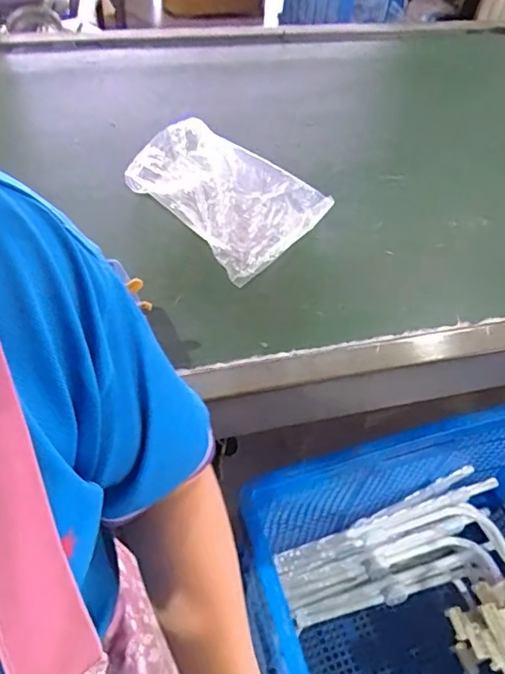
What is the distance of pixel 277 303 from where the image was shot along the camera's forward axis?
79.4 cm

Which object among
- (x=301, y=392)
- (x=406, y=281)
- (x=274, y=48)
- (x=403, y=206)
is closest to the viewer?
(x=301, y=392)

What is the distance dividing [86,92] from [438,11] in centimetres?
157.5

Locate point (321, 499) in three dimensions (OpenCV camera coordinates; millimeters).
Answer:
(129, 302, 993)

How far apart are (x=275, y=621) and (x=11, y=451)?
616mm

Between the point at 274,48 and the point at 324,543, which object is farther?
the point at 274,48

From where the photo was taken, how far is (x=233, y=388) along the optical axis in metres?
0.676

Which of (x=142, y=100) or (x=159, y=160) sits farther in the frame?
(x=142, y=100)

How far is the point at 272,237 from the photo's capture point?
34.08 inches

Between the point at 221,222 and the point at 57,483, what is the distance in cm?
68.7

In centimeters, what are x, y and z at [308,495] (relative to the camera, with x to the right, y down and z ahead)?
(9.9, 27.7, 93.9)

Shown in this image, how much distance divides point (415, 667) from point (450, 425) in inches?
25.31

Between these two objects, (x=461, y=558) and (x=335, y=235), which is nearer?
(x=335, y=235)

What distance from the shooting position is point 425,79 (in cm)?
130.1

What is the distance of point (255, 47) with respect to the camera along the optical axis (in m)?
1.255

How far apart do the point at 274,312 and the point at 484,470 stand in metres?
0.680

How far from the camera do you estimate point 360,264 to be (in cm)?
91.1

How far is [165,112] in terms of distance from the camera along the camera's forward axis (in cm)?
112.2

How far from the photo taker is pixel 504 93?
1.205 meters

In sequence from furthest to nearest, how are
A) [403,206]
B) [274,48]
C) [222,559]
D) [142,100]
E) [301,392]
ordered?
[274,48] → [142,100] → [403,206] → [301,392] → [222,559]

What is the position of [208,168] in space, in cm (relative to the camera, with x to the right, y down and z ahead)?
(-7.7, -29.3, 93.3)

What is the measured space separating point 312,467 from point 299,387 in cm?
23.9

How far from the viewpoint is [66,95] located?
117.7 centimetres
